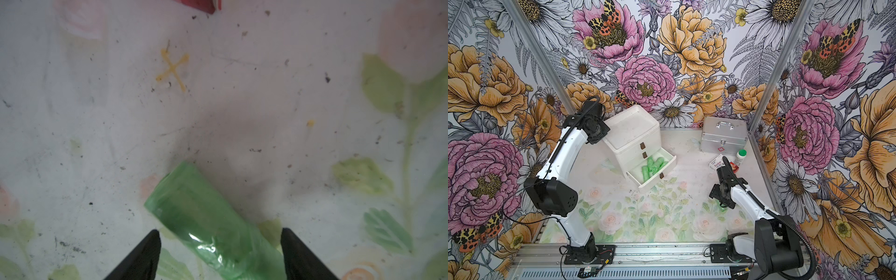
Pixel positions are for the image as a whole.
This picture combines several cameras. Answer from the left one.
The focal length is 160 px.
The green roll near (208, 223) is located 1.3 centimetres from the end effector's fingertips.
